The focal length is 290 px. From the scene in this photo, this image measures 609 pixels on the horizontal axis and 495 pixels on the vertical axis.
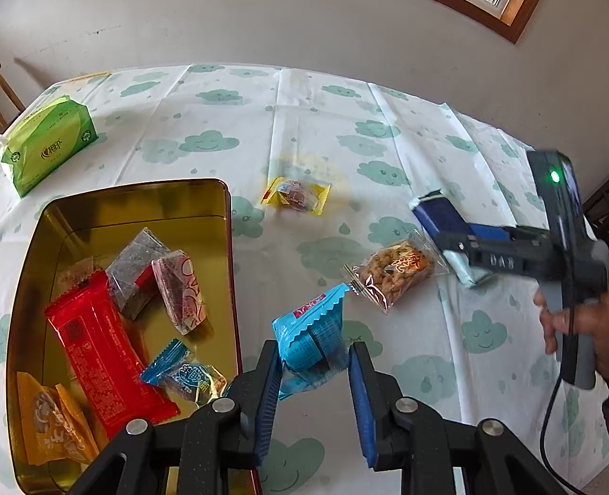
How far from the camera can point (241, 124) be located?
34.4 centimetres

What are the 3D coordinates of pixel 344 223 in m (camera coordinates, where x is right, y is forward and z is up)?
(0.038, 0.279, 0.024)

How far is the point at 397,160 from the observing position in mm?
358

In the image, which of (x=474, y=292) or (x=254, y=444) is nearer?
(x=254, y=444)

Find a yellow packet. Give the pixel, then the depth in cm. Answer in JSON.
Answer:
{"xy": [297, 196], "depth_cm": 26.3}

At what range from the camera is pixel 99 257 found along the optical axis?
0.214m

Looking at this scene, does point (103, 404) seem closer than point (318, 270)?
Yes

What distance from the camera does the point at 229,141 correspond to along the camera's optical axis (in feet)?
1.056

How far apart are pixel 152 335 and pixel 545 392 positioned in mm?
394

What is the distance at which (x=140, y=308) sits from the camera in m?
0.192

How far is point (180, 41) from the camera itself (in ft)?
2.855

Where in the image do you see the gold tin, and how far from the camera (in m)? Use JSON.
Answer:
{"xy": [137, 210], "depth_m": 0.223}

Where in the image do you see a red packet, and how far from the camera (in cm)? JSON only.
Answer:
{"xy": [104, 357], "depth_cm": 15.0}

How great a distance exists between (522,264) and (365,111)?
1.108 feet

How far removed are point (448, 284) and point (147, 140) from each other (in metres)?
0.377

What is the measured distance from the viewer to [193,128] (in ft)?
1.073

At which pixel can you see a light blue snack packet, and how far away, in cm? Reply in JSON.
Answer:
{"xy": [313, 329], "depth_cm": 10.5}

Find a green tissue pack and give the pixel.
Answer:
[50, 144]

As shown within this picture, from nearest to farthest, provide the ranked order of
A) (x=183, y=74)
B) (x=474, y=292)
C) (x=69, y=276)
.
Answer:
(x=69, y=276), (x=474, y=292), (x=183, y=74)

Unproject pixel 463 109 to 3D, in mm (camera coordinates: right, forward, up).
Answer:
(741, 1132, 679)

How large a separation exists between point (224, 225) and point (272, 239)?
0.044 metres

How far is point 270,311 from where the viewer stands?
21.8 centimetres
